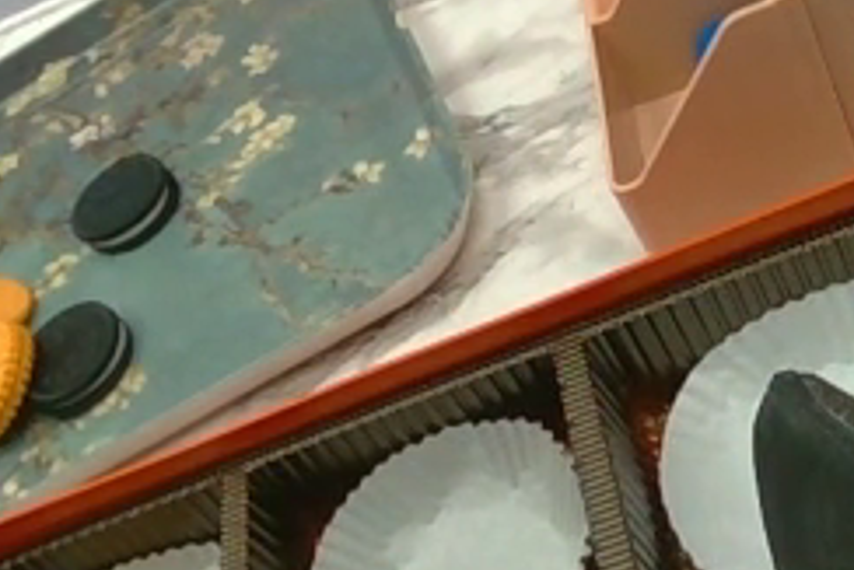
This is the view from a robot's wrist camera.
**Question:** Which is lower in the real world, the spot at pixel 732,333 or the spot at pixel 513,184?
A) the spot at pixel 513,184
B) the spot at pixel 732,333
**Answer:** A

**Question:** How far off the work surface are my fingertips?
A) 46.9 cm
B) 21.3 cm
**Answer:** B

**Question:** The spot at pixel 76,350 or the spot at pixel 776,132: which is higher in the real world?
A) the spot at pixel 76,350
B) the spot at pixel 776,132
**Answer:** B

